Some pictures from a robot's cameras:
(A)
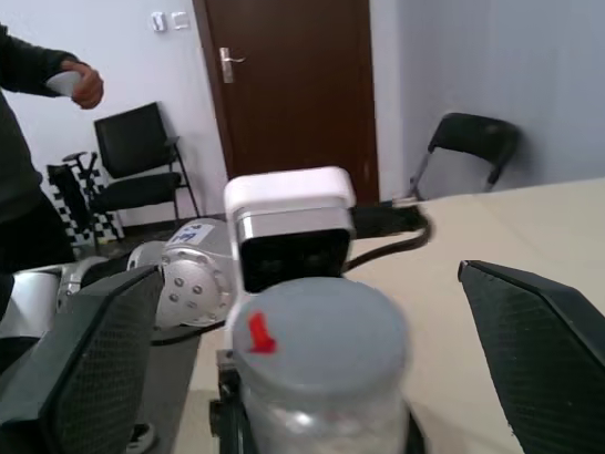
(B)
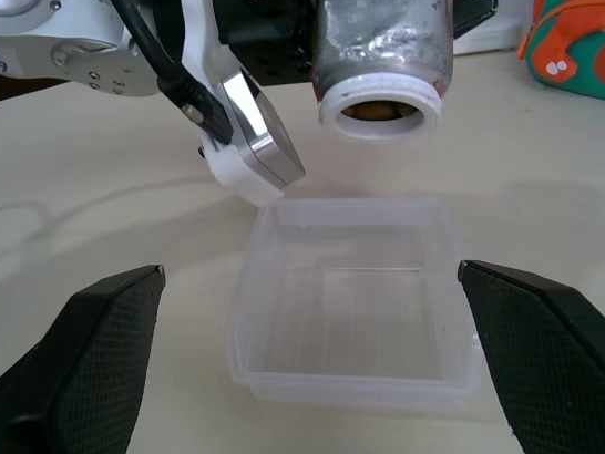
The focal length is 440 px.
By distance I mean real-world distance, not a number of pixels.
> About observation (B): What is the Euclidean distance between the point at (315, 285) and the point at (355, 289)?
About 24 mm.
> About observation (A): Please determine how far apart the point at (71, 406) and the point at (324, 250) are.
About 114 mm.
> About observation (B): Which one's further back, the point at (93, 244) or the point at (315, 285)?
The point at (93, 244).
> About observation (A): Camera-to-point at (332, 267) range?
About 171 mm.
